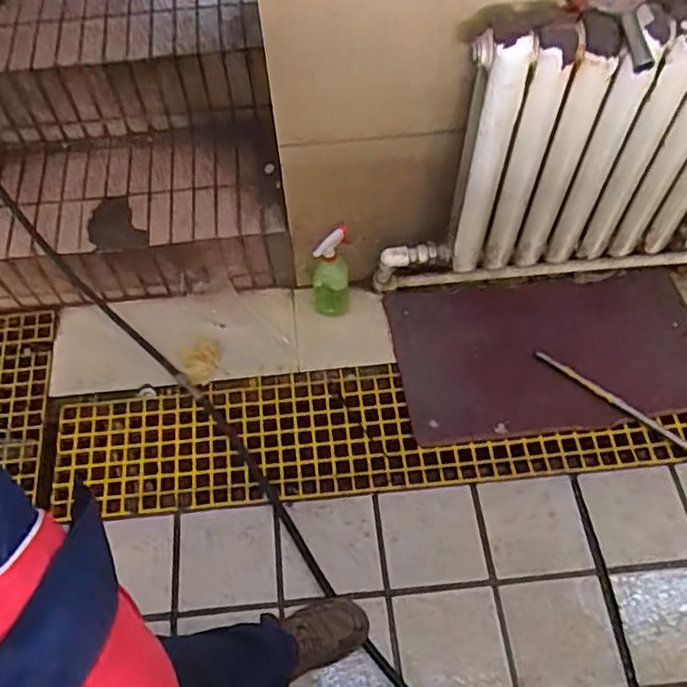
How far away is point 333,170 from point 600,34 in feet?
1.763

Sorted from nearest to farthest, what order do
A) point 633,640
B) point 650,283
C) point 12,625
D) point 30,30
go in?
point 12,625 → point 633,640 → point 650,283 → point 30,30

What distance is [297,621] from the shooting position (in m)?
1.265

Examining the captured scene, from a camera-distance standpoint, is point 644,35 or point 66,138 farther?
point 66,138

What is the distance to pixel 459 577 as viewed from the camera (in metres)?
1.352

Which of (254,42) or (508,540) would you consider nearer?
(508,540)

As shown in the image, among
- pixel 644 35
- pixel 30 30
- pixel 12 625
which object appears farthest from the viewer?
pixel 30 30

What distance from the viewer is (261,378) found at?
1.602 meters

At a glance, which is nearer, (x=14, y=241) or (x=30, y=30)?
(x=14, y=241)

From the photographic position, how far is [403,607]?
4.383 ft

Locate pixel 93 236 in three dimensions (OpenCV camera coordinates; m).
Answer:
(-0.607, -0.259, 1.613)

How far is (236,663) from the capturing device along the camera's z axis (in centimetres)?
115.4

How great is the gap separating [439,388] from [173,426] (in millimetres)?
635

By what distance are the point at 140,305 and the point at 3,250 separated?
34.5cm

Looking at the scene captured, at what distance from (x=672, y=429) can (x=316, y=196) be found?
94.6 cm

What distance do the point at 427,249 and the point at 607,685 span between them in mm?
935

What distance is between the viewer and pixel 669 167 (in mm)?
1301

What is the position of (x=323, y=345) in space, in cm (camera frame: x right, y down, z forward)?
(-4.9, 0.6, 163.9)

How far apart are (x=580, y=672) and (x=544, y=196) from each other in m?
0.919

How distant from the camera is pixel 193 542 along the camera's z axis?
143.6 cm

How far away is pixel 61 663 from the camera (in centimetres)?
32.4

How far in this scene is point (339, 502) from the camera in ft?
4.772

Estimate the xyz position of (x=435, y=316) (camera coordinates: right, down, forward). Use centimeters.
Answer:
(22.3, -6.5, 163.5)
